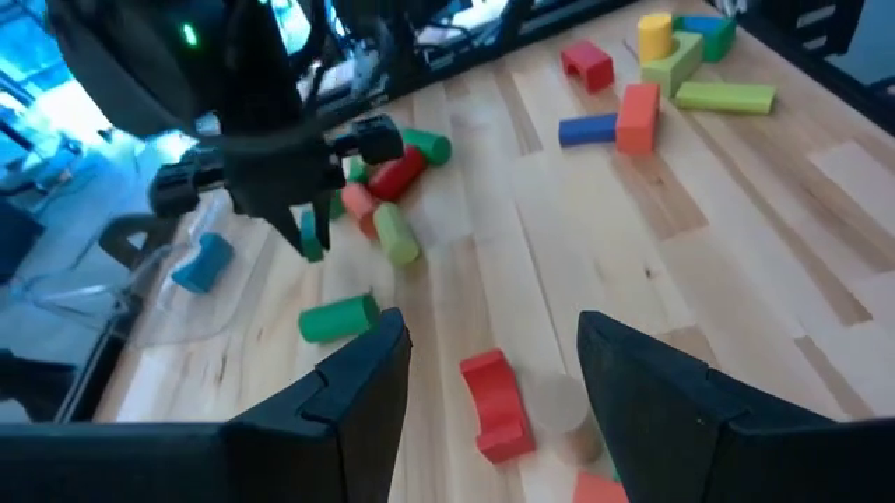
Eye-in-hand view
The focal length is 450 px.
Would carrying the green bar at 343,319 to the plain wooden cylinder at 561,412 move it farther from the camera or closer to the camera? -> closer
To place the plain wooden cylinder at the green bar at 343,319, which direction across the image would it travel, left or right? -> left
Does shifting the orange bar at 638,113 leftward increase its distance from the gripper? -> no
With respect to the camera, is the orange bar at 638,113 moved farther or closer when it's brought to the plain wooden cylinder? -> closer
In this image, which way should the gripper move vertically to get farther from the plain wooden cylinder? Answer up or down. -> up
